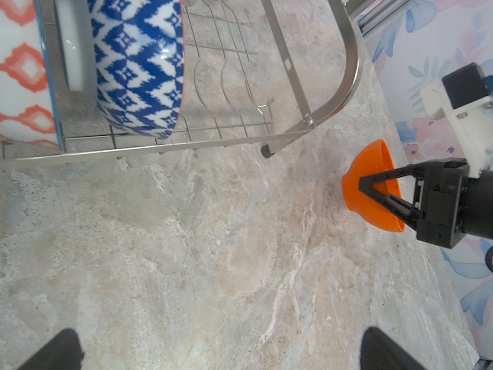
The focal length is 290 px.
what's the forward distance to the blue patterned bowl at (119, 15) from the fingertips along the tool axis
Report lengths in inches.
3.9 in
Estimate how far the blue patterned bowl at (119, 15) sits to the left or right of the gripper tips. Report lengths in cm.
Left by 5.1 cm
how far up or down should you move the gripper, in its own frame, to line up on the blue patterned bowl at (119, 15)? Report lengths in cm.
Up by 8.9 cm
